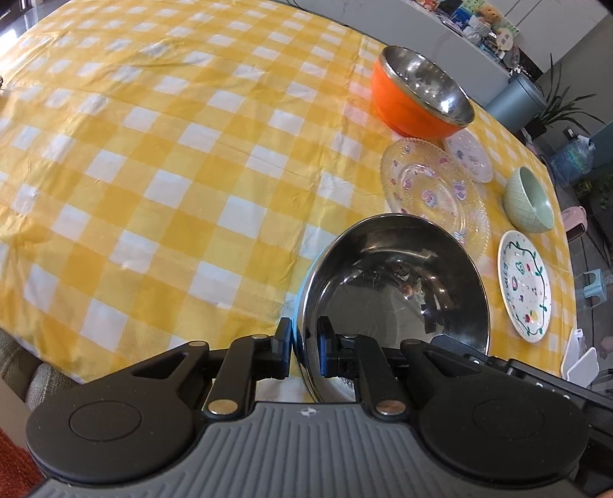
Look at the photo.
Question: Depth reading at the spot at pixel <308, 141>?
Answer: 246 millimeters

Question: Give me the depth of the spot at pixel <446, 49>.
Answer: 1123 millimeters

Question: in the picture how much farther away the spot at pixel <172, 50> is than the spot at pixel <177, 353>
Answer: 153 millimeters

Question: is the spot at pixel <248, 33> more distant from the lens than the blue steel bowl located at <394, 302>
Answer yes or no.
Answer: yes

